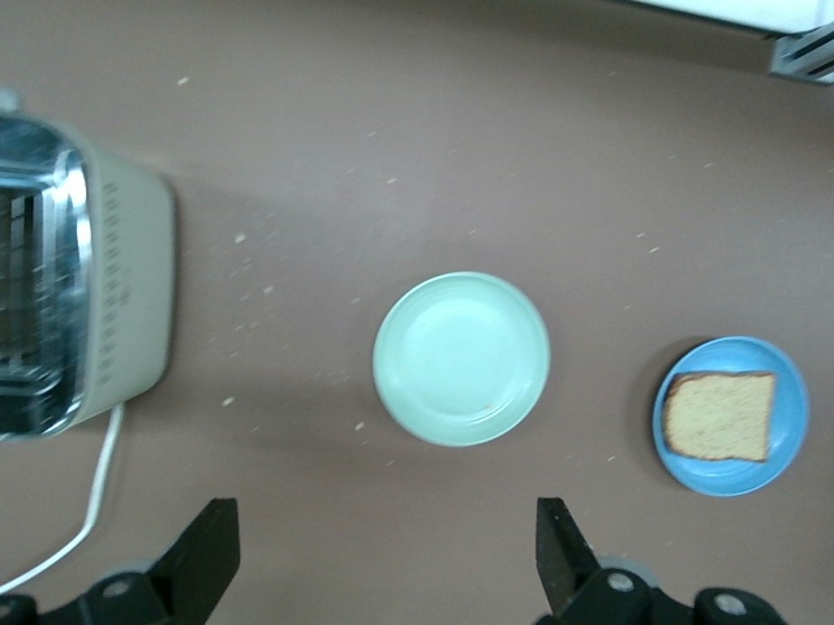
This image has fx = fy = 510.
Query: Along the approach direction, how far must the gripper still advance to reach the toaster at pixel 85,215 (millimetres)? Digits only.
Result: 223
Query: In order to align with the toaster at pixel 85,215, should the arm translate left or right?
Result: left
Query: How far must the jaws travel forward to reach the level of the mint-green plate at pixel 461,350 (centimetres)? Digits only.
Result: 42.3
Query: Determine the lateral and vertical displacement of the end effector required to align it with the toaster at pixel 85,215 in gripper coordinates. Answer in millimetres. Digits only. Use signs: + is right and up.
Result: (-243, 120)
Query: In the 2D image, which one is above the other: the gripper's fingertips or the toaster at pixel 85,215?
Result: The toaster at pixel 85,215
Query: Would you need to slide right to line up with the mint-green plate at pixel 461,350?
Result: Yes
